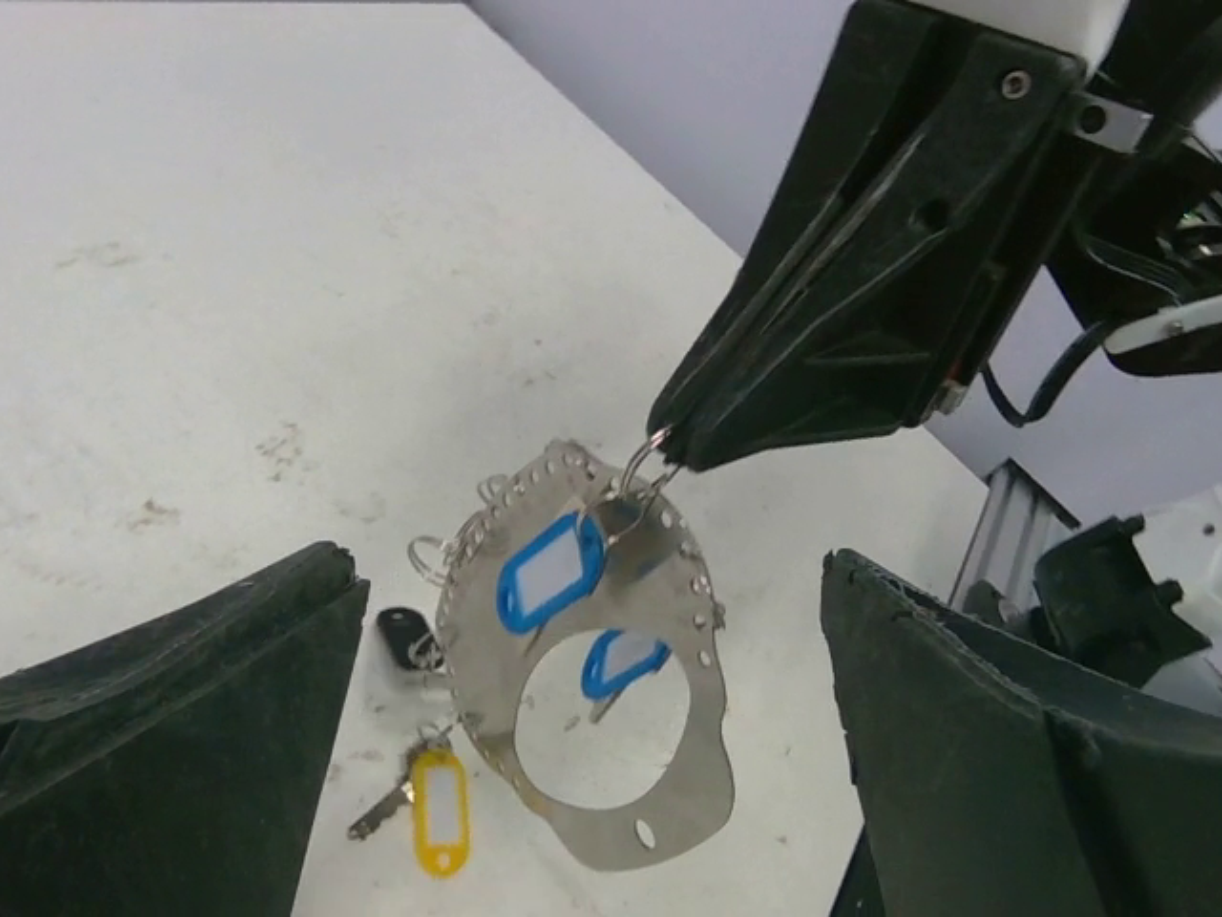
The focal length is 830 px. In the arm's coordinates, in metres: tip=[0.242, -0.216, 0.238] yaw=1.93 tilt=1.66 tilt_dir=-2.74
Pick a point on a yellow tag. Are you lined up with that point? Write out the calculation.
Yellow tag: at (436, 772)
Where the gripper would land if it went straight down: (287, 908)
Offset right in the image ≈ 0.045 m
Offset up in the image ≈ 0.060 m
Image right, in the arm's axes = (cos(yaw), sin(yaw)) = (cos(1.93), sin(1.93)) = (-0.352, 0.936)
Image up, in the arm's axes = (-sin(yaw), cos(yaw)) = (-0.936, -0.352)
Move = offset right × image right + offset up × image up = 0.045 × (-0.352, 0.936) + 0.060 × (-0.936, -0.352) = (-0.072, 0.021) m
New position = tip + move = (0.242, -0.216) + (-0.072, 0.021) = (0.170, -0.195) m
Length of the move = √((-0.072)² + 0.021²) = 0.075 m
Lined up (within 0.02 m)? 0.075 ≥ 0.02, so no
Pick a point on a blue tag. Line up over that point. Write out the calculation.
Blue tag: at (554, 572)
Where the gripper would land if it went straight down: (287, 908)
Offset right in the image ≈ 0.016 m
Offset up in the image ≈ 0.036 m
Image right, in the arm's axes = (cos(yaw), sin(yaw)) = (cos(1.93), sin(1.93)) = (-0.352, 0.936)
Image up, in the arm's axes = (-sin(yaw), cos(yaw)) = (-0.936, -0.352)
Move = offset right × image right + offset up × image up = 0.016 × (-0.352, 0.936) + 0.036 × (-0.936, -0.352) = (-0.039, 0.002) m
New position = tip + move = (0.242, -0.216) + (-0.039, 0.002) = (0.203, -0.214) m
Length of the move = √((-0.039)² + 0.002²) = 0.039 m
Lined up already (within 0.02 m)? 0.039 ≥ 0.02, so no
